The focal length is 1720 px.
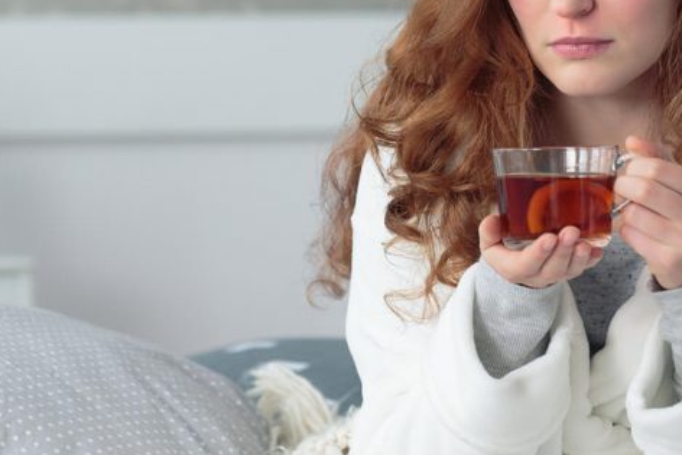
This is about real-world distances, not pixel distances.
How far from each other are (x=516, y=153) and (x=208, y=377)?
2.21ft

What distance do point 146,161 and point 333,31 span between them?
466 mm

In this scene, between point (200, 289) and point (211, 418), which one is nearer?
point (211, 418)

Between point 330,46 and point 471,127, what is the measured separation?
1922 mm

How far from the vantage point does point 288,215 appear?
11.8 ft

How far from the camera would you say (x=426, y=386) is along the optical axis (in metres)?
1.45

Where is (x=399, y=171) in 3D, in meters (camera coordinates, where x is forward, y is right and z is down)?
(1.67, 0.06, -0.05)

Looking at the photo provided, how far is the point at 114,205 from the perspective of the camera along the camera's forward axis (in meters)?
3.52

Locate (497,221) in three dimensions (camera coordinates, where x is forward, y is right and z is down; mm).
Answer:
(1348, 122, -5)

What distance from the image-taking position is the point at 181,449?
1672 mm

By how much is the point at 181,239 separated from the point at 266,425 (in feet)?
5.72

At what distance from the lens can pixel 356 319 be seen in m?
1.65

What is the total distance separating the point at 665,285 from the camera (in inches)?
53.6

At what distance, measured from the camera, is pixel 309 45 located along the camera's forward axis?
3512 millimetres

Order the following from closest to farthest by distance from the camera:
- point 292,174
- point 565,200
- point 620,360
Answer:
point 565,200 → point 620,360 → point 292,174

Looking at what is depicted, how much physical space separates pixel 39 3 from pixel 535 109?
1.95 m

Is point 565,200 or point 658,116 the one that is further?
point 658,116

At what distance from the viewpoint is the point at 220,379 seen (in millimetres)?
1867

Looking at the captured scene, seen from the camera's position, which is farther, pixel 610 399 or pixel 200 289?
pixel 200 289

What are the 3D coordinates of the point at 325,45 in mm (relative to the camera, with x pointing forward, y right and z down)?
(3521, -31, -373)

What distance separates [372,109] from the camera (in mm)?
1718

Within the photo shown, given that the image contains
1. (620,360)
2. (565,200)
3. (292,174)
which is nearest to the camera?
(565,200)

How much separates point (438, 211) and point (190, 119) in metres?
1.91
